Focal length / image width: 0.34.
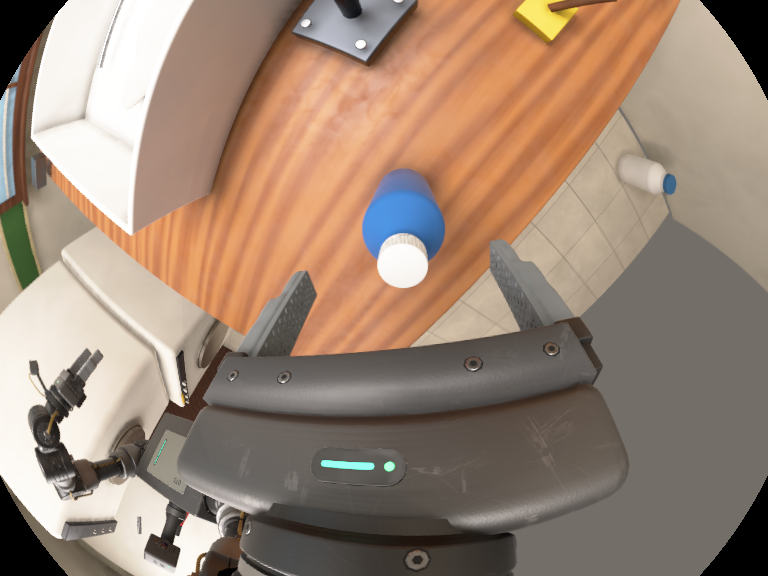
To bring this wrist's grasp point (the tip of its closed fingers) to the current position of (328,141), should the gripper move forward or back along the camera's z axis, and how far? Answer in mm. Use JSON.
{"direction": "forward", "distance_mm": 188}

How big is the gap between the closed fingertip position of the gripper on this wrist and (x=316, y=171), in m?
0.30

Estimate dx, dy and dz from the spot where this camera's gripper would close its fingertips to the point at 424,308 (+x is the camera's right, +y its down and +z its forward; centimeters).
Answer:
(7.1, 5.1, 34.7)

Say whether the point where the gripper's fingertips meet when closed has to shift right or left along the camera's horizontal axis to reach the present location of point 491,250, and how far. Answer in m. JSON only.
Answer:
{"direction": "right", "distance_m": 0.052}

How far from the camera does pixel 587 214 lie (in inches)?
45.06

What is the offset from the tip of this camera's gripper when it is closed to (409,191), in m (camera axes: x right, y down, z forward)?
(0.014, -0.074, 0.063)

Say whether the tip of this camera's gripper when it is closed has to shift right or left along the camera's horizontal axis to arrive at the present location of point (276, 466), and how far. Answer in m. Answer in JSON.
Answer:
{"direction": "left", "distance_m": 0.031}

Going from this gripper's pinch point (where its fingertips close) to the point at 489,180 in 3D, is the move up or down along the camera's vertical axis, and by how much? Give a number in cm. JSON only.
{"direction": "up", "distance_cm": 15.6}

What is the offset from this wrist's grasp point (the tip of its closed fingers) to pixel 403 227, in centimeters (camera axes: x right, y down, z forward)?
(0.7, -3.7, 4.7)

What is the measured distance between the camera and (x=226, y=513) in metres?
0.28

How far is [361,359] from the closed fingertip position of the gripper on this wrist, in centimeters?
9.2

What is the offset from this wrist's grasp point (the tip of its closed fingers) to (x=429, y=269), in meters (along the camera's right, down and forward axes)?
(0.072, -0.022, 0.299)

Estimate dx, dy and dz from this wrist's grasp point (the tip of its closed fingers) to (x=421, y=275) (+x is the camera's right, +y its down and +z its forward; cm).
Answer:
(1.9, 0.2, 3.0)

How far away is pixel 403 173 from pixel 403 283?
0.607ft

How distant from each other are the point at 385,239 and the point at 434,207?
56mm

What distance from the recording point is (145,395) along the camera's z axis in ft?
2.39

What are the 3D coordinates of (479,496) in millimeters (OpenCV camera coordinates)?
(16, 35, 31)

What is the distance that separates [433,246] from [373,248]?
0.05 meters

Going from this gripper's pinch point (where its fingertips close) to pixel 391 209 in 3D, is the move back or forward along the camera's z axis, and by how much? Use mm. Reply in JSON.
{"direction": "forward", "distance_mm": 56}

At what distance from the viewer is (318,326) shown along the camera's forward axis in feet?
1.80
